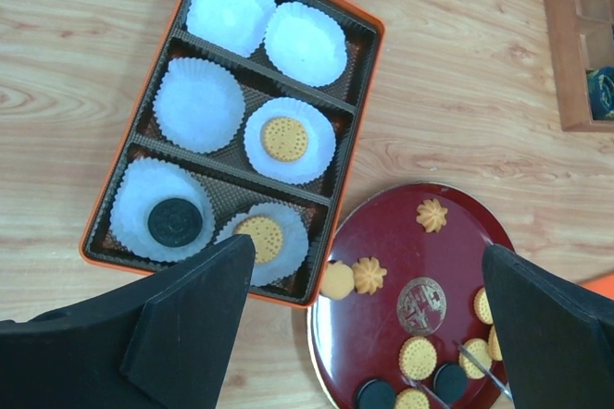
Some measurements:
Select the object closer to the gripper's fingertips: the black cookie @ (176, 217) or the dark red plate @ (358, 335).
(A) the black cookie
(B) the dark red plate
A

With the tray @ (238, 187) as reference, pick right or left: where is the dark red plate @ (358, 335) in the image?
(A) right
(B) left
A

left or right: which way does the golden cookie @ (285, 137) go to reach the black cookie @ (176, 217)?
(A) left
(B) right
A

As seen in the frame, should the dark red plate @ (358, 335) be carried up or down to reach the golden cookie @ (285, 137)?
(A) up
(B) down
A

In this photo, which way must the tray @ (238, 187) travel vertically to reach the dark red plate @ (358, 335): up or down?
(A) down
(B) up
A

